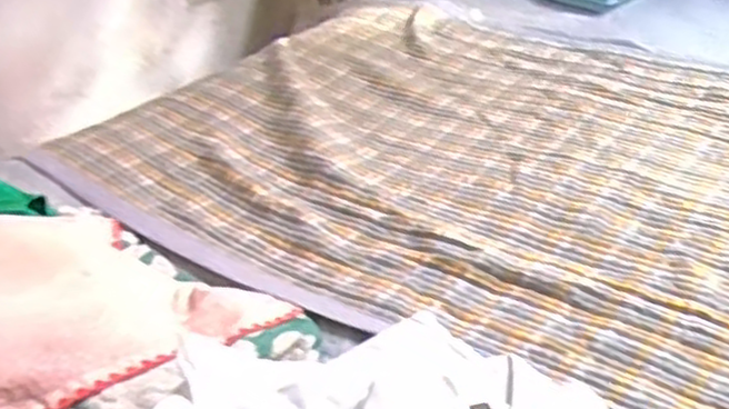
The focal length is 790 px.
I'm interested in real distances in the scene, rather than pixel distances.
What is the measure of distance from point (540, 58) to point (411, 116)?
0.31m

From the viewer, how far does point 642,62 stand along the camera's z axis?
53.44 inches

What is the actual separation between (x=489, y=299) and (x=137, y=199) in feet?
1.94

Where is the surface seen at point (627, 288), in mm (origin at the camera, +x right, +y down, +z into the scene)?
(300, 96, 868)

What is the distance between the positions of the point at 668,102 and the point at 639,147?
0.15 m

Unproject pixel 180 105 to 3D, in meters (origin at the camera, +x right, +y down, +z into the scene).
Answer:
(-0.324, -0.178, 1.486)

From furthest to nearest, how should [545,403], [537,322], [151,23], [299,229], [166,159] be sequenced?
[151,23] → [166,159] → [299,229] → [537,322] → [545,403]

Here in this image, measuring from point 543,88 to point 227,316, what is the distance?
751mm

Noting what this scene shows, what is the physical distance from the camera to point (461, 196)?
109.6 cm

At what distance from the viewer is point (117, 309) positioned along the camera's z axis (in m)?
0.82

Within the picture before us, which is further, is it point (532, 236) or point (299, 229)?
point (299, 229)

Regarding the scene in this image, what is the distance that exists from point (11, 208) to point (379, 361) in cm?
71.2

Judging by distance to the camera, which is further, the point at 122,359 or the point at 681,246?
the point at 681,246

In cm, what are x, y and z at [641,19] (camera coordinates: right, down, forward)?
(55.1, -36.9, 152.2)

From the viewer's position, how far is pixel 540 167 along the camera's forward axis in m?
1.11

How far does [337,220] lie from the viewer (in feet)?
3.62

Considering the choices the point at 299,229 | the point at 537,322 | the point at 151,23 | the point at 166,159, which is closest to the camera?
the point at 537,322

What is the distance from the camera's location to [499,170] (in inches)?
44.52

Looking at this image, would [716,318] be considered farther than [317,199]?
No

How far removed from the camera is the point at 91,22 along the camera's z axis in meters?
1.84

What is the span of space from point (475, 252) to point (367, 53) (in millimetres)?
736

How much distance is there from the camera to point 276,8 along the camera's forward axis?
7.072 feet

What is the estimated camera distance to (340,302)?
93.4 cm
